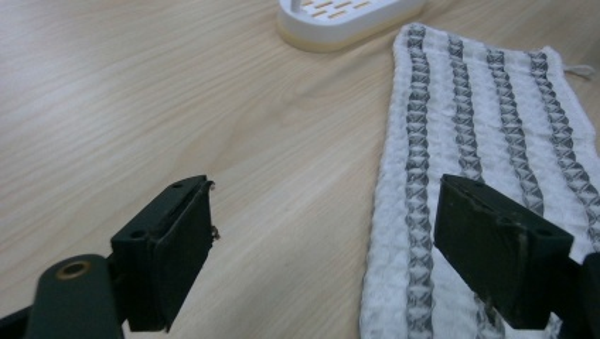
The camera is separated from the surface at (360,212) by 6.7in.
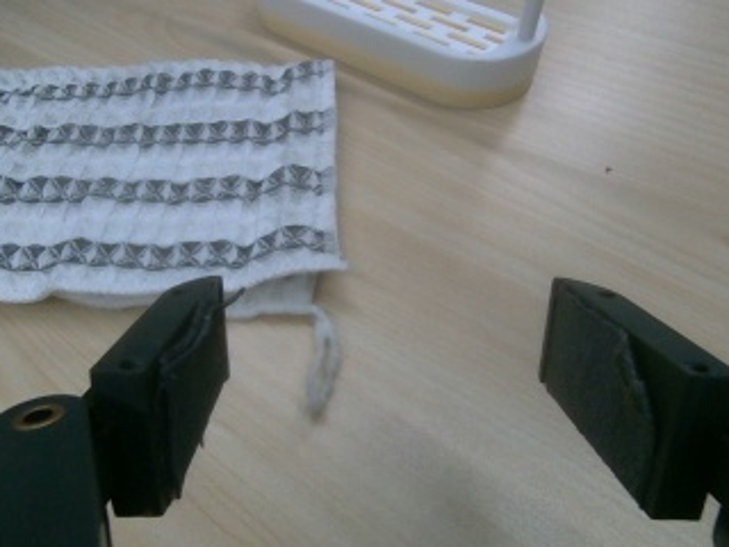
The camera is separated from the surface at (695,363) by 2.7in.
